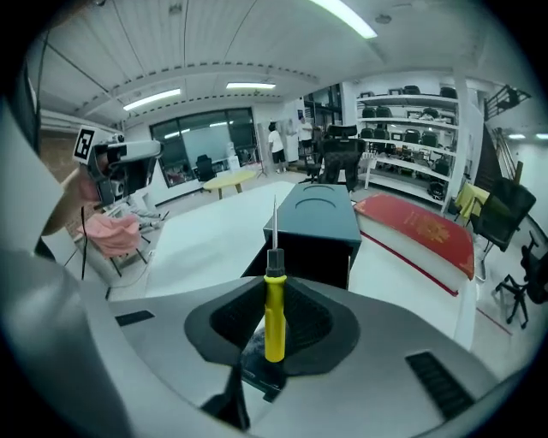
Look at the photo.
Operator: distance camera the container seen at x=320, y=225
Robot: About 0.20 m from the camera.
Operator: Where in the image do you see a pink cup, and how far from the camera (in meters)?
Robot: I can't see the pink cup here.
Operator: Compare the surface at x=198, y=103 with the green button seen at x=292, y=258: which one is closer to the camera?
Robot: This photo doesn't show any green button.
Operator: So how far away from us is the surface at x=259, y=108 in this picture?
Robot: Somewhere near 3.95 m.
